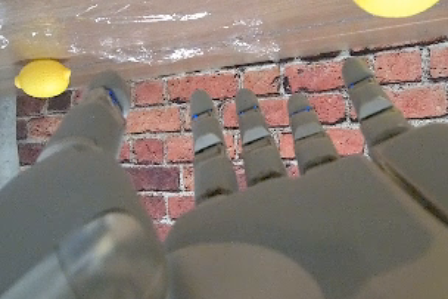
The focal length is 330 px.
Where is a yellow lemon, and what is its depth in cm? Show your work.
Pixel: (42, 80)
Opposite edges: (15, 78), (68, 78)
Size in the image = 68 - 15 = 53 px
Real size ~ 8.1 cm
Depth = focal length * real size / size in the image = 330 * 8.1 / 53 = 50.4 cm
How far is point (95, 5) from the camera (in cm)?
31.4
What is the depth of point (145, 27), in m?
0.401
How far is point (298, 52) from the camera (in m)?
0.677
